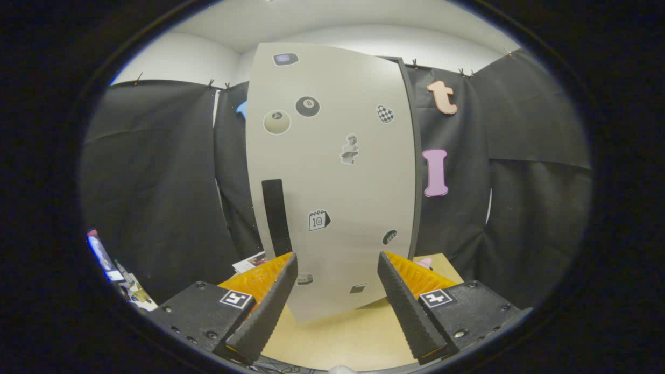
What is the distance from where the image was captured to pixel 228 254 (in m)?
0.922

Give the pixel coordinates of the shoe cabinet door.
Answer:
(333, 174)

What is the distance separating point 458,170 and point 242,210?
1.334 metres

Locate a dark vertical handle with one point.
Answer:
(276, 217)

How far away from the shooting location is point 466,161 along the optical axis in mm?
781

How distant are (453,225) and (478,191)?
29.2cm

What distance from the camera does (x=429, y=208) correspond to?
0.888 metres

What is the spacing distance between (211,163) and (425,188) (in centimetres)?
129.3

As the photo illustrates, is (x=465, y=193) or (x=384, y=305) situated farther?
(x=465, y=193)

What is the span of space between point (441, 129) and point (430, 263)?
833mm

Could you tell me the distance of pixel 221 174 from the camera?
0.943 m

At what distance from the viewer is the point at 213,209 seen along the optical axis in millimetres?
880

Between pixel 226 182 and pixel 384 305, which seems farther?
pixel 226 182

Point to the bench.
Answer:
[338, 336]

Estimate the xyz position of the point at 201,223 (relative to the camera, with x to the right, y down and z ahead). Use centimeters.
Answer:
(-78.3, 24.7, 79.0)

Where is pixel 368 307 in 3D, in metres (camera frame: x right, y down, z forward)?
(0.139, 0.535, 0.502)

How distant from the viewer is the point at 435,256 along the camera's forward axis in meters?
0.767

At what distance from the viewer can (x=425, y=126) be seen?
82.7 cm

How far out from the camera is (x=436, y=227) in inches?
34.97
